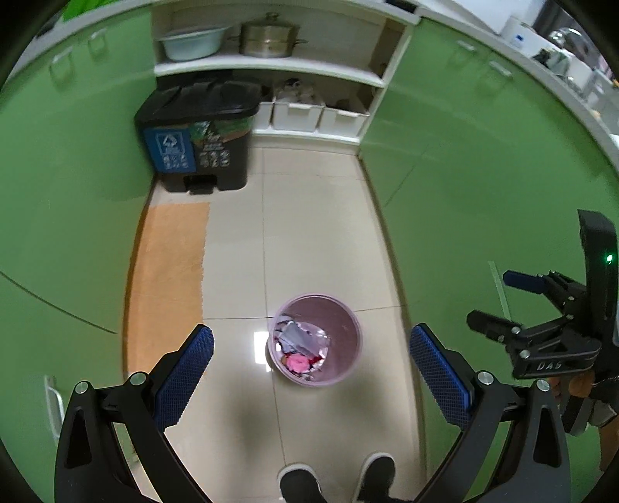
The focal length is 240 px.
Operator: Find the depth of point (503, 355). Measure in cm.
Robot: approx. 37 centimetres
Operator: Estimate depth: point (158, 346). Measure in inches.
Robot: approx. 23 inches
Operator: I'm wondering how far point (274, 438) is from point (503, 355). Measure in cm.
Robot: approx. 64 centimetres
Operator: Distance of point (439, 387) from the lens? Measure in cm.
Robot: approx. 7 centimetres
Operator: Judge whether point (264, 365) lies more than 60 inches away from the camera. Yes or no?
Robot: no
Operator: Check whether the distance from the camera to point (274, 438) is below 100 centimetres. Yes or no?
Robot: yes
